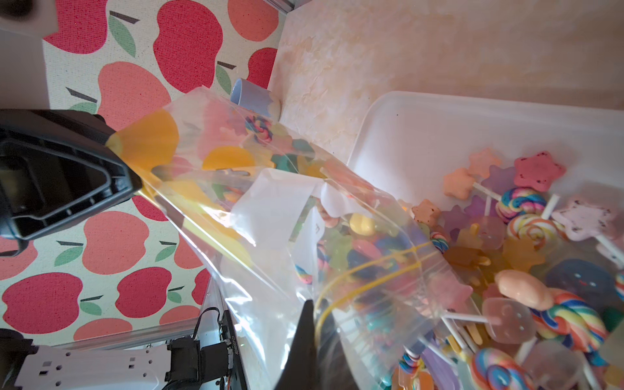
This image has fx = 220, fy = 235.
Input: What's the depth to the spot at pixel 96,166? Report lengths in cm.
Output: 10.7 cm
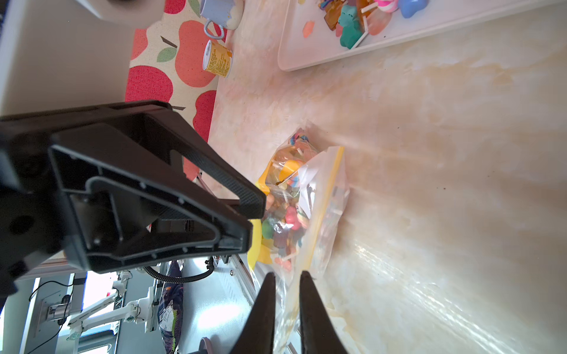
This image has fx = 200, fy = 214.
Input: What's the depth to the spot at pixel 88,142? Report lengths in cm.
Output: 7.3 cm
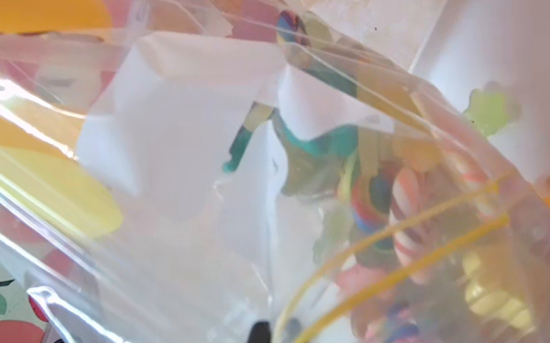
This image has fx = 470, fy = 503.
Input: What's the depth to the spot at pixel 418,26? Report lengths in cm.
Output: 25.7 cm
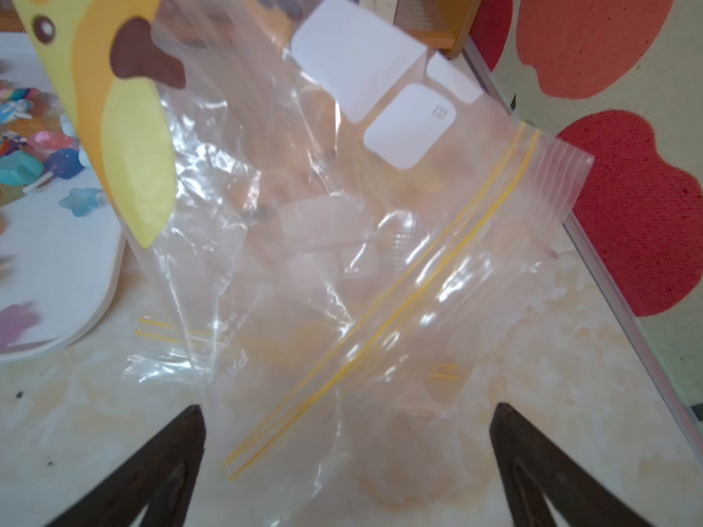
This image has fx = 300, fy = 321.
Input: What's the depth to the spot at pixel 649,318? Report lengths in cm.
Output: 26.2 cm
